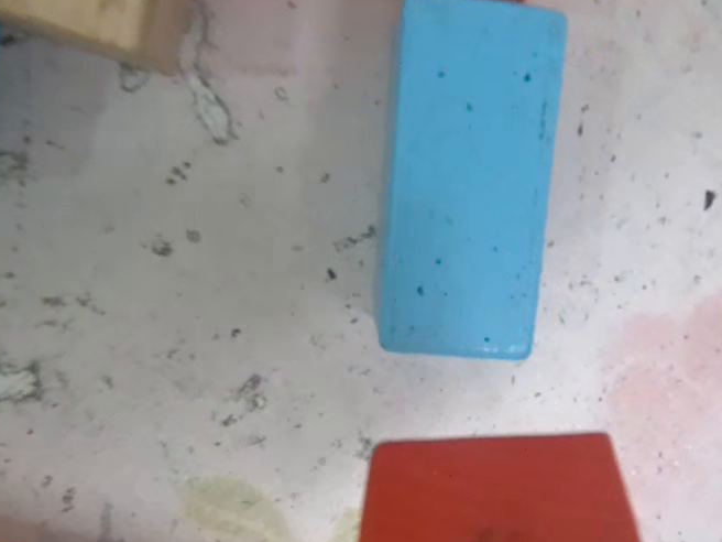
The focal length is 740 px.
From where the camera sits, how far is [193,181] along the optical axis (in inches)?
6.23

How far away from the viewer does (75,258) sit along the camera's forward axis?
0.159 meters

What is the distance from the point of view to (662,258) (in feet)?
0.530

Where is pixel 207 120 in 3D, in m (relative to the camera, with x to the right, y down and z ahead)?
(-0.028, -0.026, 0.157)

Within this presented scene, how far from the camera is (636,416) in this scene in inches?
6.50

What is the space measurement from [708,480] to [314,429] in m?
0.096

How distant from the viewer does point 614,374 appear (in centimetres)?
16.4

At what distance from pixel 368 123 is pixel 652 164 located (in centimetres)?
6.2

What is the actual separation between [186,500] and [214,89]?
7.9 cm

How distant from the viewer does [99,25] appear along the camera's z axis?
0.126m

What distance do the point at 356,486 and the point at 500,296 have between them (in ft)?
0.192

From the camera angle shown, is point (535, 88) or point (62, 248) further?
point (62, 248)

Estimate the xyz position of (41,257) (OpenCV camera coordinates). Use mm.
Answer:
(-59, -1, 159)

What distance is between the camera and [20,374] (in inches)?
6.36

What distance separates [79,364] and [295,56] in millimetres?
72

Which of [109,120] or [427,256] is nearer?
[427,256]

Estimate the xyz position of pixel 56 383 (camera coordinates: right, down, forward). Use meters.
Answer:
(-0.059, 0.022, 0.162)

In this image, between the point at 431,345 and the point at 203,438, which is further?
the point at 203,438

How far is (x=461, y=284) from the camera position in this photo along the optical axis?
0.132 meters

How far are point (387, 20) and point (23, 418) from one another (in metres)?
0.104

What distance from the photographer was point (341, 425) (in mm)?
164
